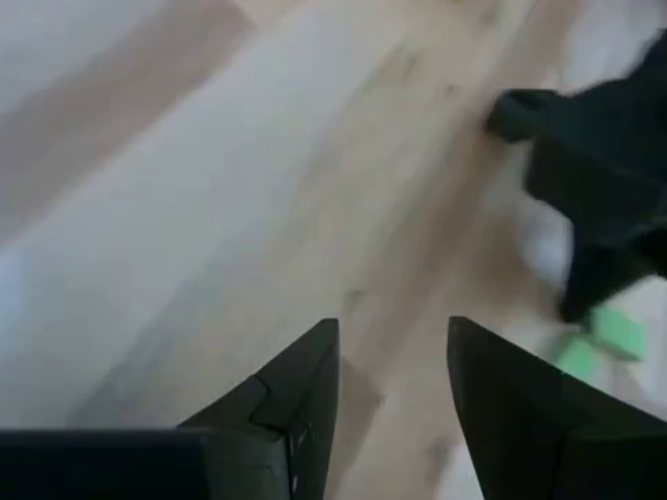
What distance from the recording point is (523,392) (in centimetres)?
6.7

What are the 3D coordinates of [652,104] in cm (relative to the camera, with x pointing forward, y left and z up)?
(17.1, -12.6, 5.8)

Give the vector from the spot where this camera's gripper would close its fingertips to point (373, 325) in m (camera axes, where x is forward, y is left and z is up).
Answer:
(0.074, 0.000, -0.011)

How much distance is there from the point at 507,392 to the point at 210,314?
0.346 feet

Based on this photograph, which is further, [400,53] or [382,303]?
[400,53]

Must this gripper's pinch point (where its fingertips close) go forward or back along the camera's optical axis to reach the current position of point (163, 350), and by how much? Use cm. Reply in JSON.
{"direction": "forward", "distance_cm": 3.3}

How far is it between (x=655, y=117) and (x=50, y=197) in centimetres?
21.5

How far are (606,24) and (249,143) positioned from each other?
1.175ft

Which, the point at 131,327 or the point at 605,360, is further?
the point at 605,360

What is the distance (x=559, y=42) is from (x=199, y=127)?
0.280 m

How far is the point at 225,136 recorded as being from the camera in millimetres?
168

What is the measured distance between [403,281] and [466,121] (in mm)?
104

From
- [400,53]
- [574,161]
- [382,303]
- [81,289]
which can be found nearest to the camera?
[81,289]

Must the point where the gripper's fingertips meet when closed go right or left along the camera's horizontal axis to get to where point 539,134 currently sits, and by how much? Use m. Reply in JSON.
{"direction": "right", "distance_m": 0.060}

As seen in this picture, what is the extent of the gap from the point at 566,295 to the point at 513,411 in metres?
0.202

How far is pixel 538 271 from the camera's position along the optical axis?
0.807ft

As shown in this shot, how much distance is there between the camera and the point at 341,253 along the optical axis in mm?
183

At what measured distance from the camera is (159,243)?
0.486 ft

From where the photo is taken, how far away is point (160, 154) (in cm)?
15.5

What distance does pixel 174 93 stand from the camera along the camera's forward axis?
0.162 m

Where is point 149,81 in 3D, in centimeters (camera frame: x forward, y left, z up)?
(15.9, 6.3, 5.8)

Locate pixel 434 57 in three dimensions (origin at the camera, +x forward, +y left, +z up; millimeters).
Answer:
(239, -54, 103)

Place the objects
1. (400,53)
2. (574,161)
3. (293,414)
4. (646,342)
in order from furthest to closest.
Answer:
1. (646,342)
2. (400,53)
3. (574,161)
4. (293,414)

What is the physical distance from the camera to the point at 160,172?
0.503ft

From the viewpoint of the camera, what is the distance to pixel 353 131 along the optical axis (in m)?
0.200

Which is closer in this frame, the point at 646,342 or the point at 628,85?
the point at 628,85

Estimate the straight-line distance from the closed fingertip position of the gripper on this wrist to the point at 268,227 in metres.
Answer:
0.078
